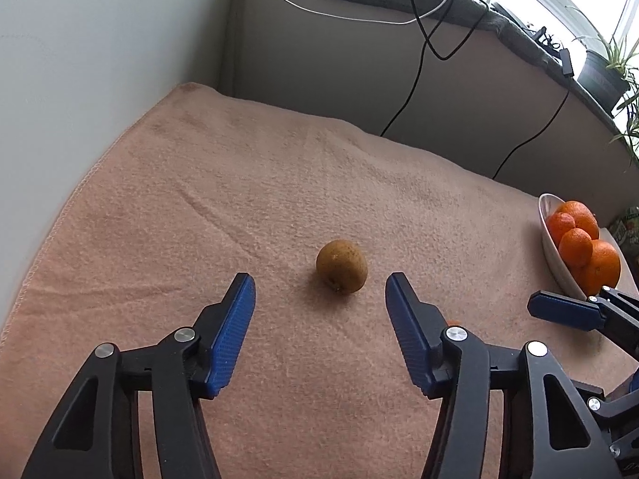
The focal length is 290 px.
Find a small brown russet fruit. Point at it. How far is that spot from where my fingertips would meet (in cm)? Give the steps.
Where the fingertips would meet: at (320, 279), depth ≈ 13.1 cm
Small brown russet fruit: at (340, 261), depth ≈ 14.5 cm
Ahead = object depth - fingertip depth = 14.5 - 13.1 = 1.4 cm
Right of the fingertips ≈ 1.0 cm
Down from the fingertips ≈ -0.5 cm
Distance = √(ahead² + right² + down²) = √(1.4² + 1.0² + (-0.5)²) = 1.8 cm
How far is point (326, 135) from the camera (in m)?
0.256
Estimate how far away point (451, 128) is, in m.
0.415
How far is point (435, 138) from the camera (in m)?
0.430
